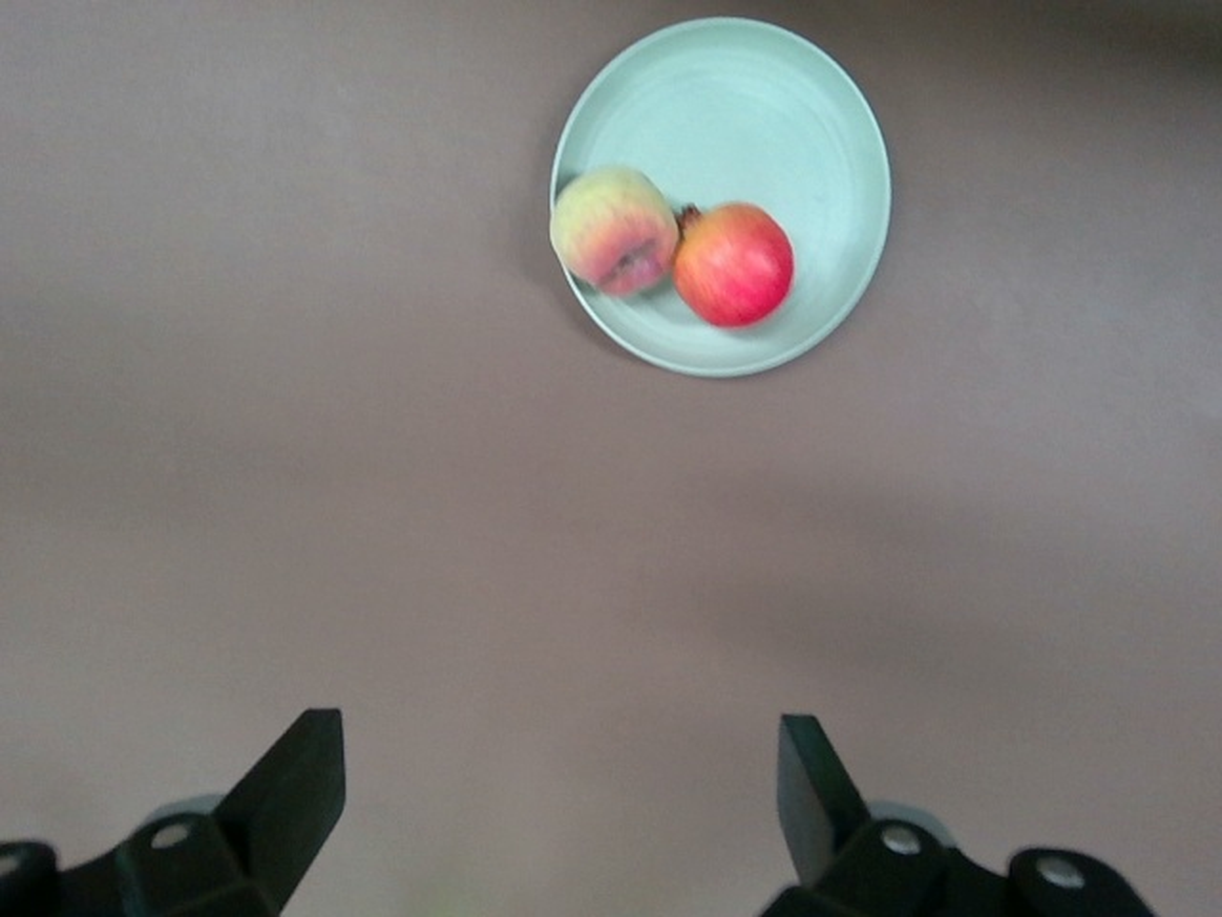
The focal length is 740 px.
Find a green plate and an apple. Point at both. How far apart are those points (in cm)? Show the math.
Green plate: pixel (762, 107), depth ≈ 49.5 cm
Apple: pixel (732, 264), depth ≈ 46.0 cm
Gap in the image plane ≈ 11.8 cm
Depth gap = 49.5 − 46.0 = 3.5 cm
Straight-line distance = √(gap in the image plane² + depth gap²) = √(11.8² + 3.5²) = 12.3 cm
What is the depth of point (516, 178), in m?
0.511
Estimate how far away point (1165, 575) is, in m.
0.566
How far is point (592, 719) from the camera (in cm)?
60.1
